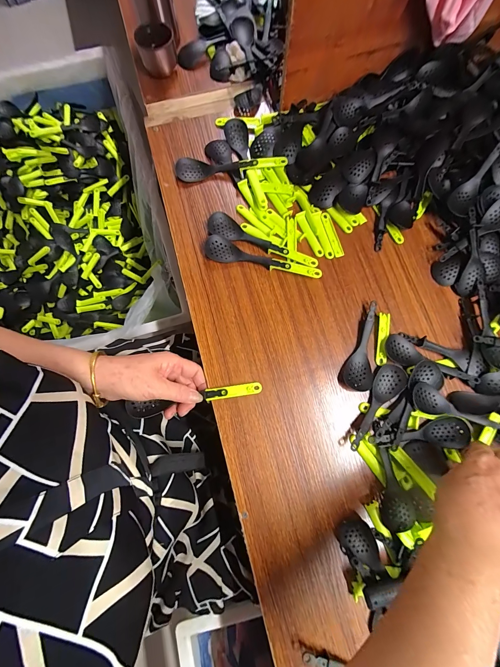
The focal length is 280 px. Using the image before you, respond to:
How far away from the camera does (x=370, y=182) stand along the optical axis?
17.45 inches

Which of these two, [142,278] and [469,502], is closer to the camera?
[469,502]

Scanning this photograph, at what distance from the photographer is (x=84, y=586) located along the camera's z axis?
0.180 metres

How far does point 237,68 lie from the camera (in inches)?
19.31

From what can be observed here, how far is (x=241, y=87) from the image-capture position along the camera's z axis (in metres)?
0.508

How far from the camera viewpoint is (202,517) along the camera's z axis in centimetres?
43.1

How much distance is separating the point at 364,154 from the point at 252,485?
0.521m

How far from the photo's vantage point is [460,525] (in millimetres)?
259

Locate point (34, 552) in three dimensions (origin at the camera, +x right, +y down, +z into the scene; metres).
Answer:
(-0.129, 0.132, 0.168)

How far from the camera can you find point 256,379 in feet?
1.285

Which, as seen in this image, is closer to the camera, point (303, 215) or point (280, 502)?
point (280, 502)

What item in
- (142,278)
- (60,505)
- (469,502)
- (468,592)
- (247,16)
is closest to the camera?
(60,505)

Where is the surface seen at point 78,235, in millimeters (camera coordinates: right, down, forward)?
(-480, -275, 786)

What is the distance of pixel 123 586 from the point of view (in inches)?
7.83

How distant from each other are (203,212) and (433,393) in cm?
43.2

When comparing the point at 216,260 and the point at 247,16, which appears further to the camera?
the point at 247,16

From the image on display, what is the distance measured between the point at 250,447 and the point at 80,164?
891 mm

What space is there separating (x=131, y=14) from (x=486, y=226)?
83.4cm

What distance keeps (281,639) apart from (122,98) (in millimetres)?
1150

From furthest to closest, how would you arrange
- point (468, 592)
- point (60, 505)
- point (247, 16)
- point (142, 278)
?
point (142, 278) > point (247, 16) > point (468, 592) > point (60, 505)

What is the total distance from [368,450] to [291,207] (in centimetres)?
37.7

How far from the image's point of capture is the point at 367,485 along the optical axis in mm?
369

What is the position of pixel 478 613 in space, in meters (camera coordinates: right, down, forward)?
(0.175, 0.215, 0.215)
